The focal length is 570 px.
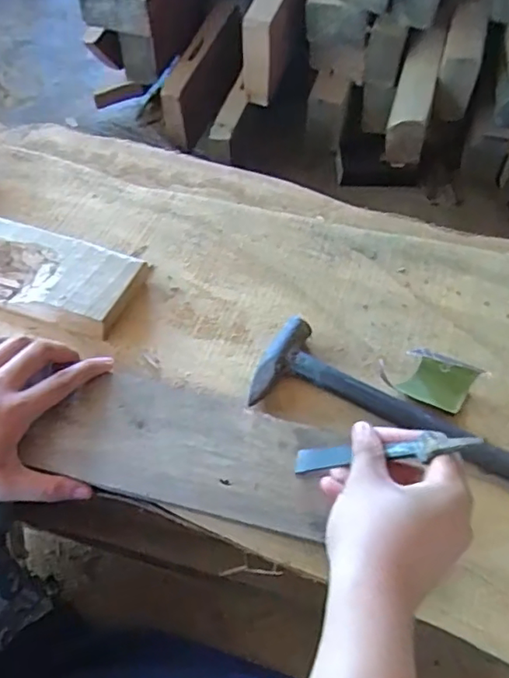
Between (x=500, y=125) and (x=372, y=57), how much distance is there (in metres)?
0.268

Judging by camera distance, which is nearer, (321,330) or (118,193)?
(321,330)

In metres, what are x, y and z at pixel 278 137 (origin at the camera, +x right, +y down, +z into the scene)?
(0.052, -0.429, 1.221)

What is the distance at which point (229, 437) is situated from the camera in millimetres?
459

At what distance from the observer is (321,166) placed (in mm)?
1275

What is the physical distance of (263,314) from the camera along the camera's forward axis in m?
0.567

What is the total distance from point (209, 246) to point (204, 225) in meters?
0.032

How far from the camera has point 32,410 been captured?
17.40 inches

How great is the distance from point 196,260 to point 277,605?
1.282ft

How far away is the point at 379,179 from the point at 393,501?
1.073 meters

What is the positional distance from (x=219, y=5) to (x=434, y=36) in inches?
17.57

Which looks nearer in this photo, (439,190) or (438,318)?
(438,318)

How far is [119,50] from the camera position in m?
1.223

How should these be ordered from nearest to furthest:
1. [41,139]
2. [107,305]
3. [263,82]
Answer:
[107,305], [41,139], [263,82]

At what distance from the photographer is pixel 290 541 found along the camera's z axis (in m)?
0.422

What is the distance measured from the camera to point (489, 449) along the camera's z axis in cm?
46.3

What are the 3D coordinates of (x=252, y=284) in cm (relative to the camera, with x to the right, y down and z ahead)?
(-0.2, -5.7, 59.3)

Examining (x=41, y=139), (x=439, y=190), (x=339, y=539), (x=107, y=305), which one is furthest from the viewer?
(x=439, y=190)

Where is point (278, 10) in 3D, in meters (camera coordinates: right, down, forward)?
(0.042, -0.567, 0.997)

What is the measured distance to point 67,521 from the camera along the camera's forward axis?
0.626 metres

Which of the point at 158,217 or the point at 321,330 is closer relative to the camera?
the point at 321,330

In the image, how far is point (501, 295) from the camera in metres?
0.583

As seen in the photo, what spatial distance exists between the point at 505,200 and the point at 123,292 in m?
0.857
